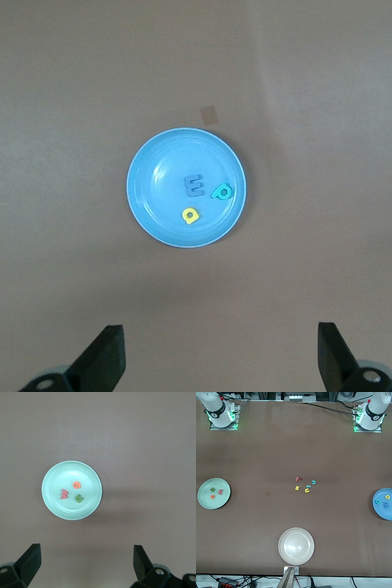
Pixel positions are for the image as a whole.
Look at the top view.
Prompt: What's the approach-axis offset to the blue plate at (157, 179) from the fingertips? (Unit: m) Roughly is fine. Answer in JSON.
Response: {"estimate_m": 0.40}

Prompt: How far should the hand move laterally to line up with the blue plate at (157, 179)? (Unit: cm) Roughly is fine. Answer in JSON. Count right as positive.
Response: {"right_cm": -14}

